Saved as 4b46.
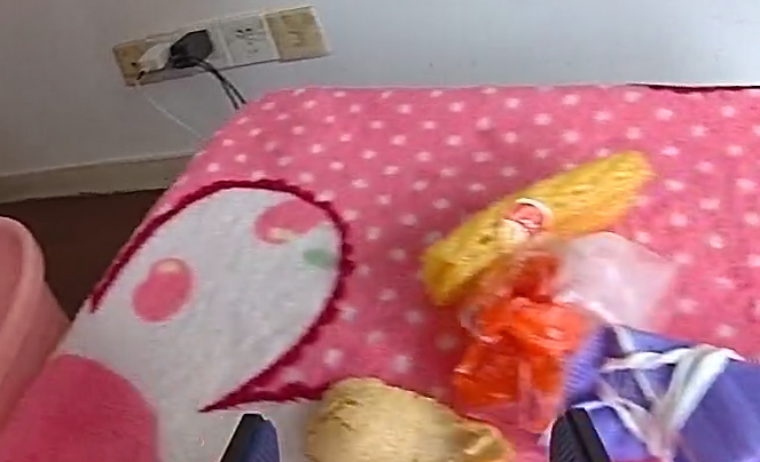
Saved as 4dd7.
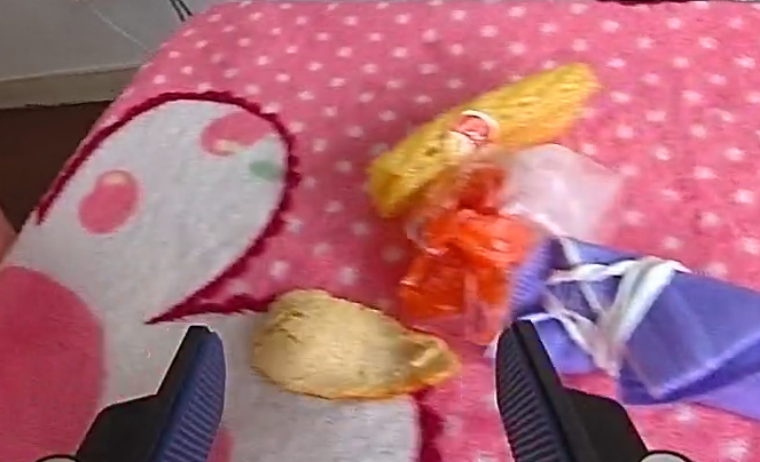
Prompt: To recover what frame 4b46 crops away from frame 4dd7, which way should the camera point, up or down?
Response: Down.

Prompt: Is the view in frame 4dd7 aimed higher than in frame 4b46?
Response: No.

